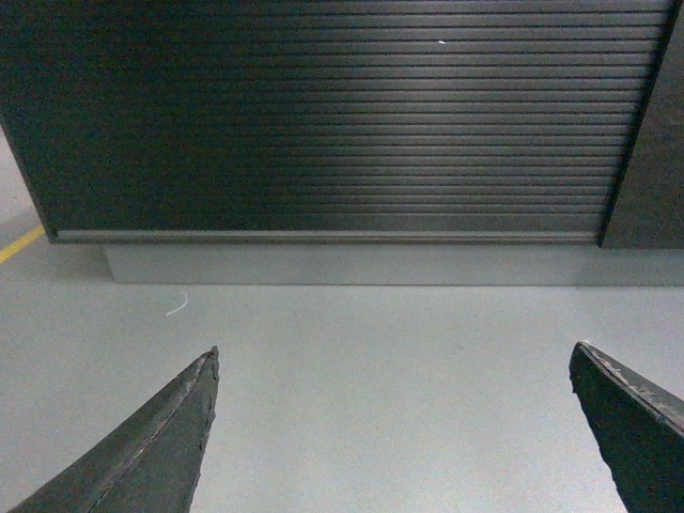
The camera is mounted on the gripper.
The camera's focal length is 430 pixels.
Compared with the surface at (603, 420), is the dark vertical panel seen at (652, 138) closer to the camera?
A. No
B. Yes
A

